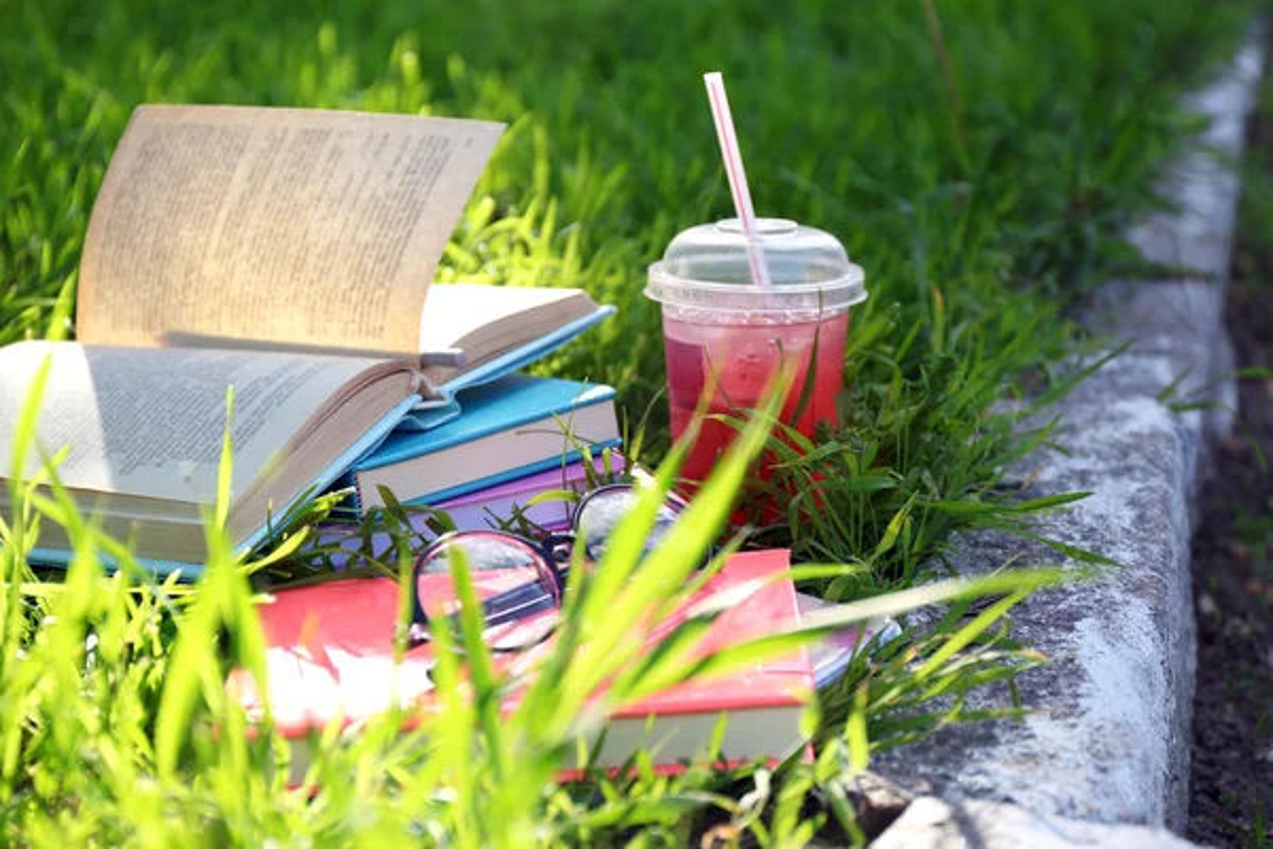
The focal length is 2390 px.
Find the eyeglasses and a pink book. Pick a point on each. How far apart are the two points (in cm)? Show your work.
Eyeglasses: at (522, 569), depth ≈ 89.7 cm
Pink book: at (669, 724), depth ≈ 82.9 cm
Offset in the image plane ≈ 7.3 cm
Depth offset = 89.7 - 82.9 = 6.8 cm
Total distance = sqrt(offset in the image plane^2 + depth offset^2) = sqrt(7.3^2 + 6.8^2) = 10.0 cm
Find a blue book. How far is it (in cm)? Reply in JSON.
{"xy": [489, 440], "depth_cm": 99.7}
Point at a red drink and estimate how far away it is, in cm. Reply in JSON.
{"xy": [752, 325], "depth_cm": 98.9}
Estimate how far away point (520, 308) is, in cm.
103.8
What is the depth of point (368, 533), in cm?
95.4
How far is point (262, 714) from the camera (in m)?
0.82
